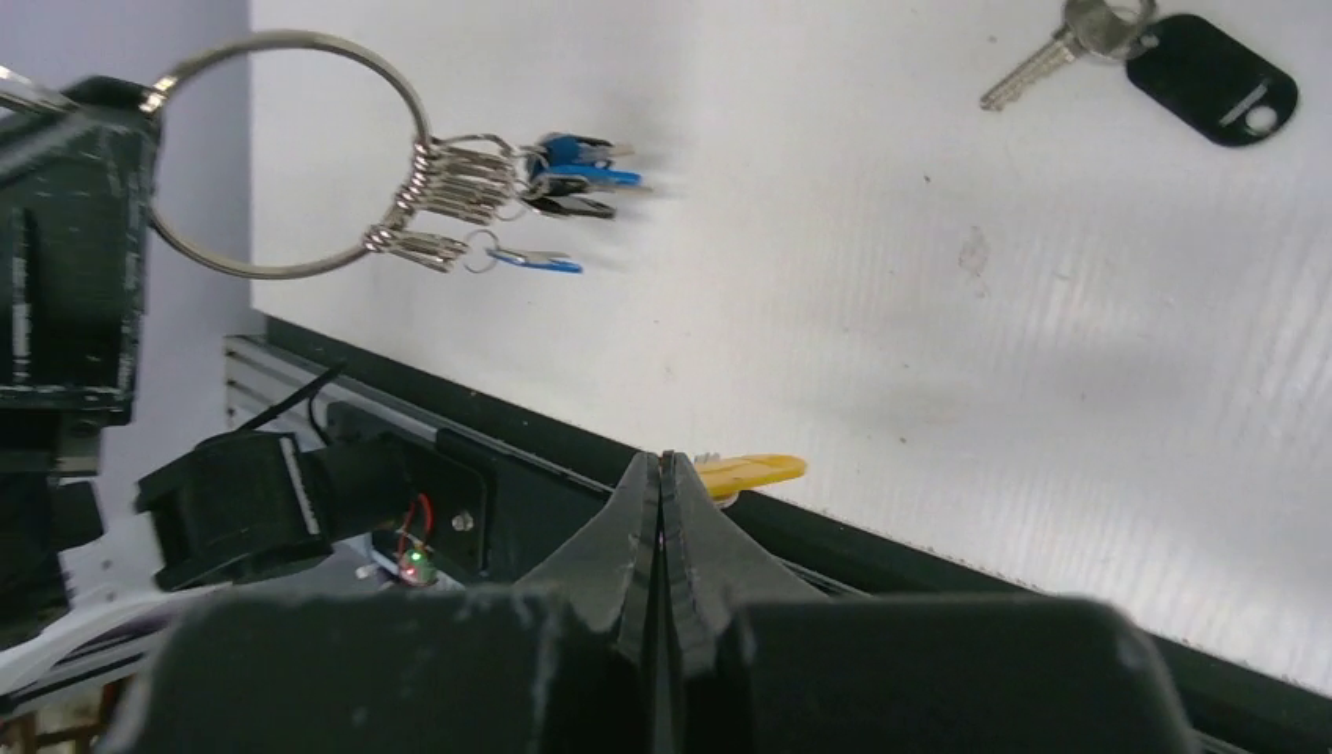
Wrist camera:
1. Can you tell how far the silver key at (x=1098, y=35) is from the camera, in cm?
21.3
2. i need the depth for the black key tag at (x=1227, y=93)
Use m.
0.195
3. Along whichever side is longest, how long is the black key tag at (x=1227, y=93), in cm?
4.7
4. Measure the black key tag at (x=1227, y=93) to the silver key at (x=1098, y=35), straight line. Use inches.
1.6
